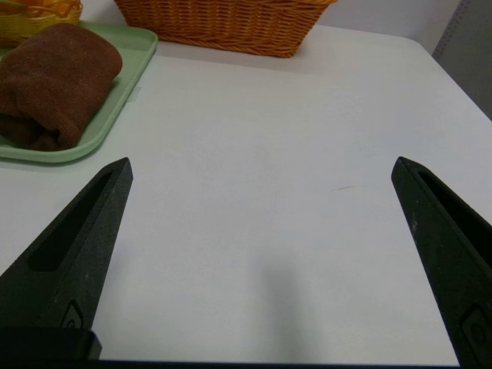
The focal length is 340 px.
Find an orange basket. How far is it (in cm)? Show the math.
Location: (258, 23)
Edges: (128, 24), (313, 24)
Size in pixels = 313 - 128 = 185 px
Physical size ≈ 23.2 cm
Distance = focal length · physical size / size in pixels = 340 · 23.2 / 185 = 42.6 cm
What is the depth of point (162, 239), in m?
0.22
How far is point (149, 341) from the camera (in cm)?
17.2
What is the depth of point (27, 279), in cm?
6.8
